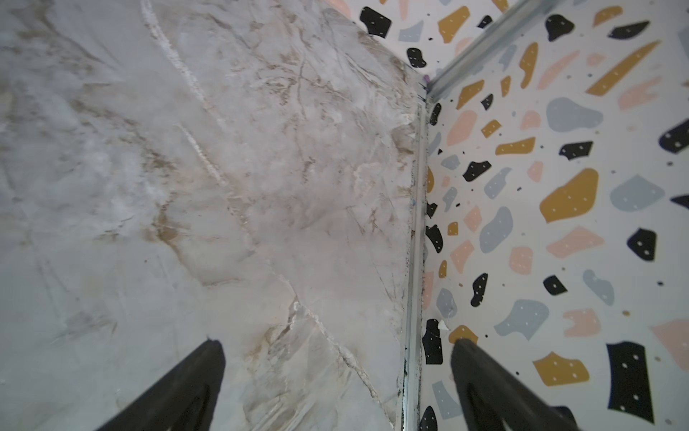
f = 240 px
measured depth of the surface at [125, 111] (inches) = 8.4
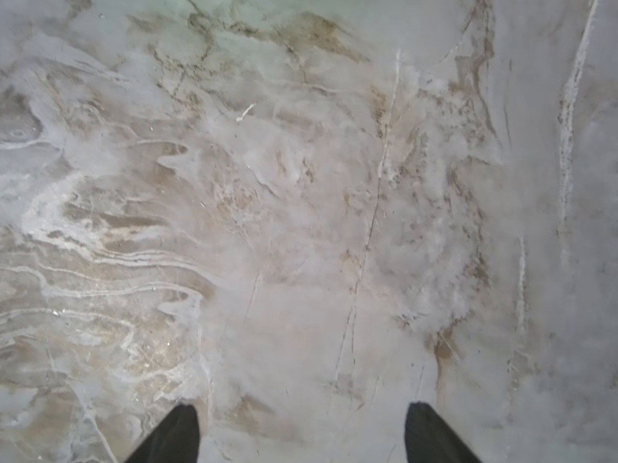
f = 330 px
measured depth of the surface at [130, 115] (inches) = 8.8
